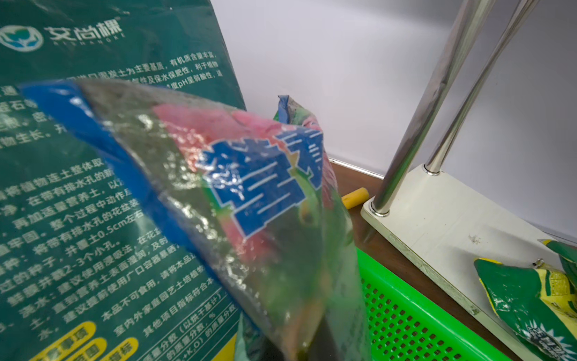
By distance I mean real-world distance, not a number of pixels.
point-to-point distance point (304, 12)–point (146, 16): 31.0 centimetres
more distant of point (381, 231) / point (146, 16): point (381, 231)
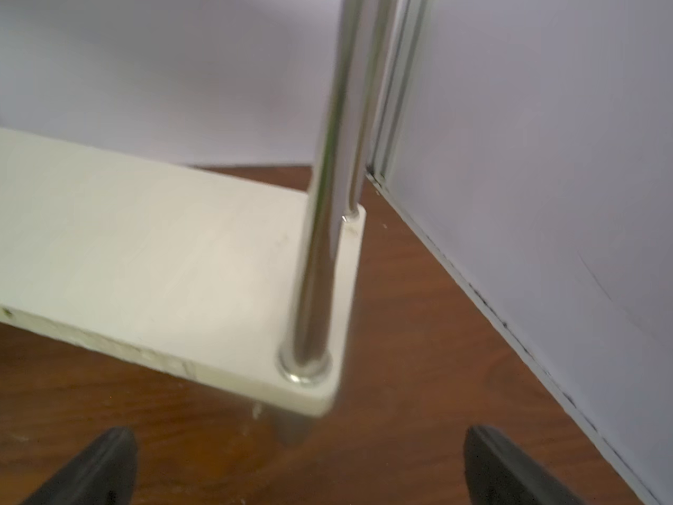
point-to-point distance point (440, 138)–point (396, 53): 14.2 centimetres
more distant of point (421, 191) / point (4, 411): point (421, 191)
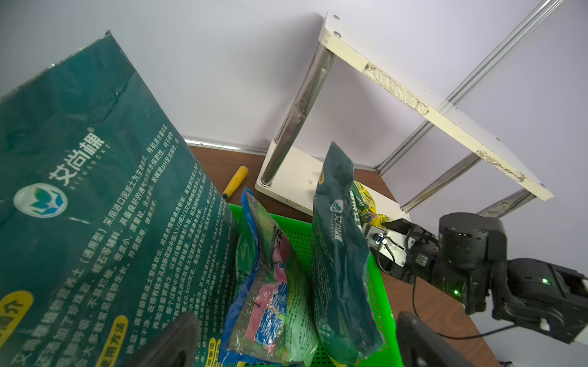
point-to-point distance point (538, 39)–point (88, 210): 95.7 centimetres
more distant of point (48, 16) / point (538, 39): point (538, 39)
